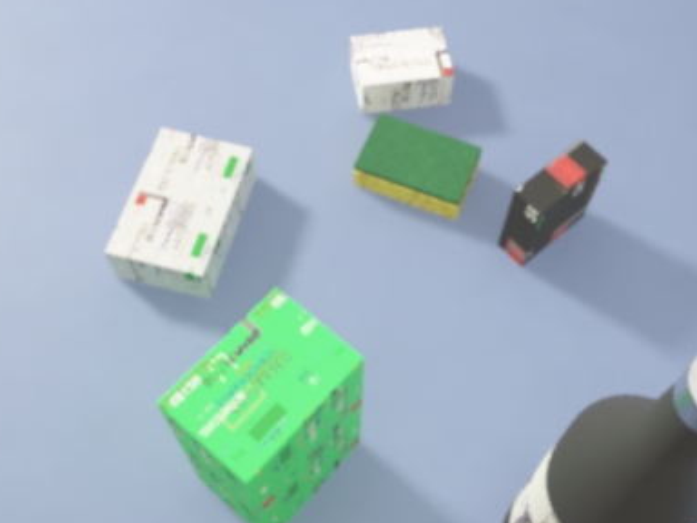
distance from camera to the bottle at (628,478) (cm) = 37.9
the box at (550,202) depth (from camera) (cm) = 61.6
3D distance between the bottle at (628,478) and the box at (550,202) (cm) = 27.6
